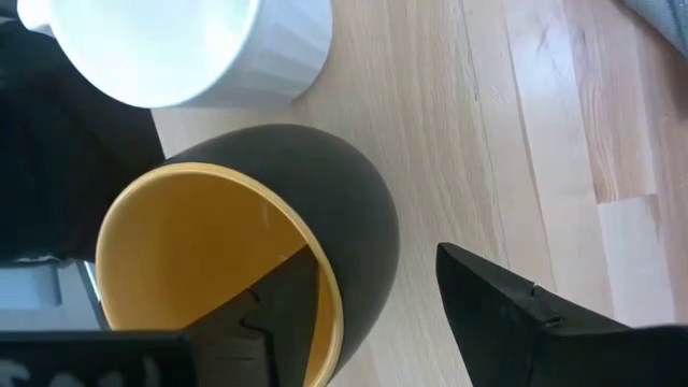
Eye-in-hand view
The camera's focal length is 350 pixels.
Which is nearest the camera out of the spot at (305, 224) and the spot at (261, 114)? the spot at (305, 224)
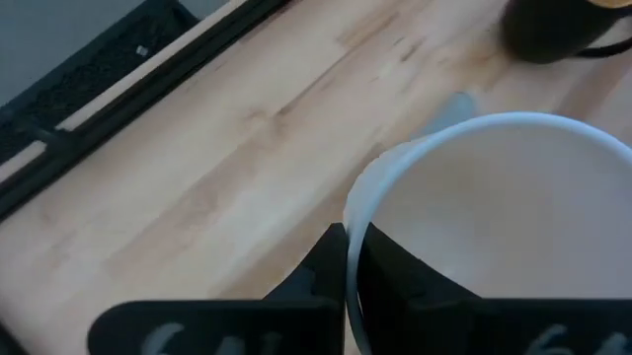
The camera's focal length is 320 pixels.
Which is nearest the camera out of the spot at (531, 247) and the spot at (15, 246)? the spot at (531, 247)
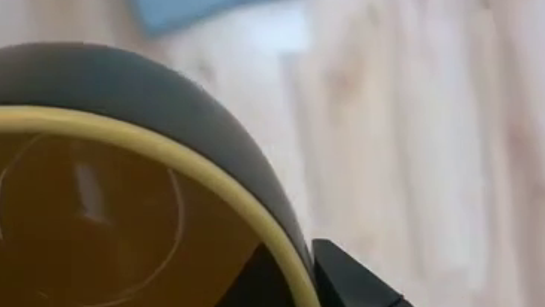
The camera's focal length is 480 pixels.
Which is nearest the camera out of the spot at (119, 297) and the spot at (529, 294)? the spot at (119, 297)
